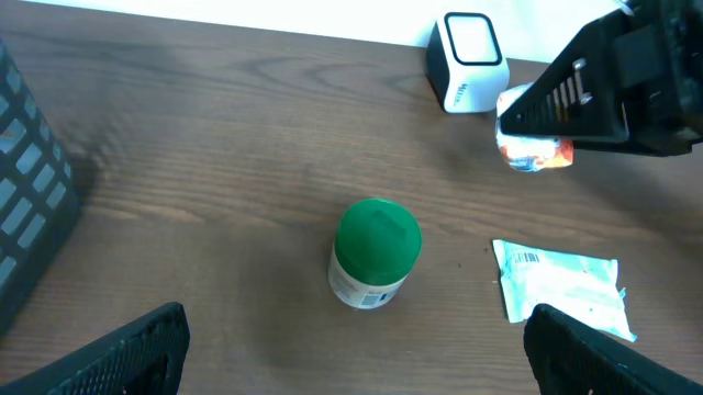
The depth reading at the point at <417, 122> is 47.8 centimeters.
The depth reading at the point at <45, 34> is 47.3 centimeters.
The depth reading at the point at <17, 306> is 27.6 centimeters.
